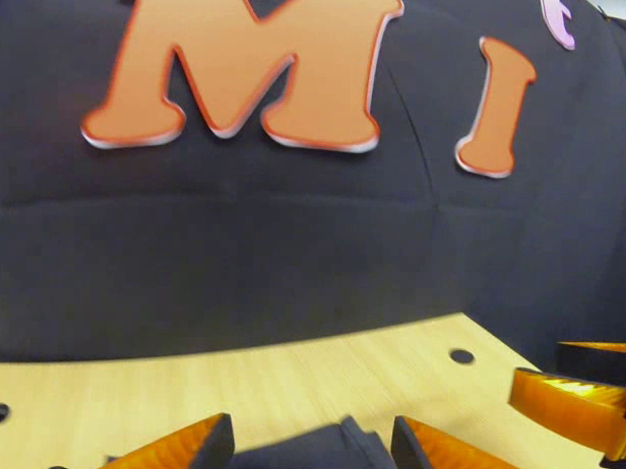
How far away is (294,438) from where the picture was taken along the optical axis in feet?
1.074

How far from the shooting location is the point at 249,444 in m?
0.307

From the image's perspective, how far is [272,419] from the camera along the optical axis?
1.149ft

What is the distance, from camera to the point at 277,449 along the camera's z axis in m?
0.309

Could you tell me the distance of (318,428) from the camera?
0.345 metres

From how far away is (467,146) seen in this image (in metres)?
0.461

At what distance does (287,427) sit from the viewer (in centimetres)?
34.1
